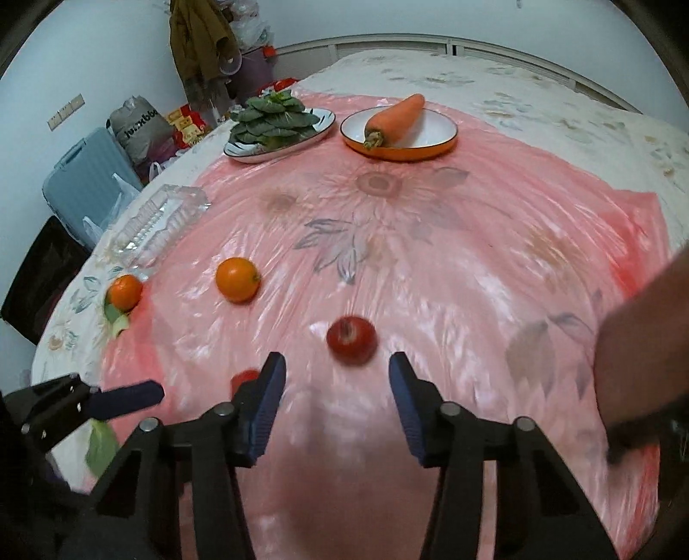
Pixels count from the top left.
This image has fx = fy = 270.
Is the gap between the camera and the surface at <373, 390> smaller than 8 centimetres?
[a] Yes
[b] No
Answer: b
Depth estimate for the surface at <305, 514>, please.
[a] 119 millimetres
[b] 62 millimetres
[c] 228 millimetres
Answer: a
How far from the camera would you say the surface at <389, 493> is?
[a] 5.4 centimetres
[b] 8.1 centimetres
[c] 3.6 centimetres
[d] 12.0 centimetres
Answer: d
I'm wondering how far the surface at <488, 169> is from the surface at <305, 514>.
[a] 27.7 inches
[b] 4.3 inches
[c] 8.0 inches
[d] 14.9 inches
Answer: d
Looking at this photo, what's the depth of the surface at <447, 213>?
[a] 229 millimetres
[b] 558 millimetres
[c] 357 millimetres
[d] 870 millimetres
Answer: a
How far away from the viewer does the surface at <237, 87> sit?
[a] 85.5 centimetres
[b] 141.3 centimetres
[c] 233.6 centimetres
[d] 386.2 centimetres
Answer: b
